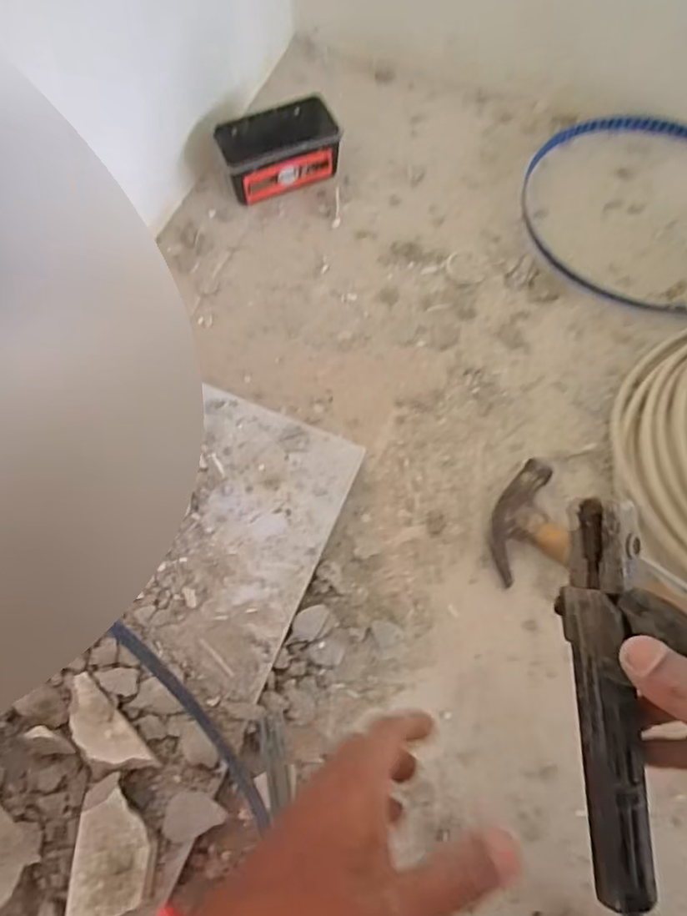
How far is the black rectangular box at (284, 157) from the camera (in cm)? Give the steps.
Edge pixels: (225, 165), (339, 127)
Physical size ≈ 14.3 cm
Size in the image = sqrt((339 - 225)^2 + (165 - 127)^2) = 120 px
Focal length ≈ 620 px
Distance from the camera = focal length * physical size / size in the image = 620 * 14.3 / 120 = 73.9 cm
